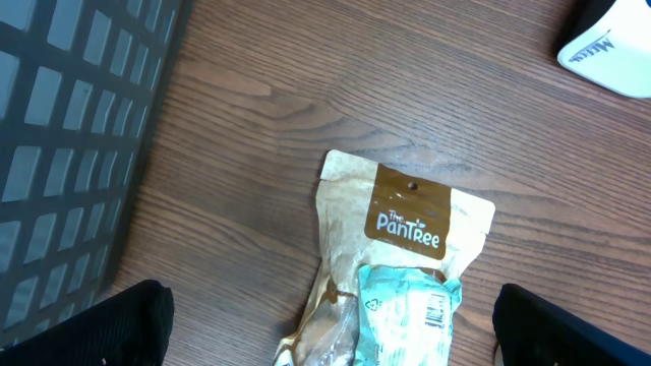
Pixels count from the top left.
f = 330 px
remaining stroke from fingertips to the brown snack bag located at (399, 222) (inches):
6
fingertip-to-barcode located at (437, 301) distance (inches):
7
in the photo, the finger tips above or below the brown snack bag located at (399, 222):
below
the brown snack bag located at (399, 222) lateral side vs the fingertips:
right
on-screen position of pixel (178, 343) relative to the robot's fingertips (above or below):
below
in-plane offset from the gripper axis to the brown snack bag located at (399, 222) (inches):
right by 2, down by 3
